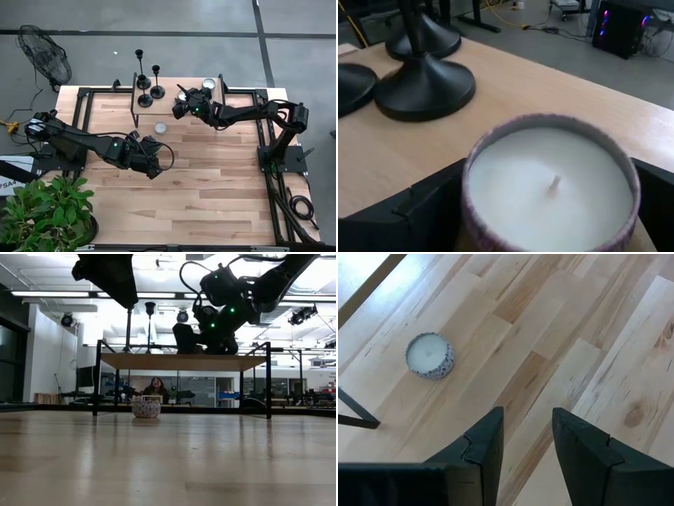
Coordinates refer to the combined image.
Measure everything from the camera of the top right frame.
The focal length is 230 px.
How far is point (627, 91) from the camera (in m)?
1.97
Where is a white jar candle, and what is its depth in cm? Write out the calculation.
Location: (547, 183)
Edges: (463, 183), (639, 183)
Size in the image = 639 - 463 = 176 px
Real size ≈ 6.0 cm
Depth = focal length · real size / size in the image = 230 · 6.0 / 176 = 7.8 cm
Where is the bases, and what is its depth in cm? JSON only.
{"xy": [425, 89], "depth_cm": 14.8}
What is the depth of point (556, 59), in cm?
235.4
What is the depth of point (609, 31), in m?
2.40
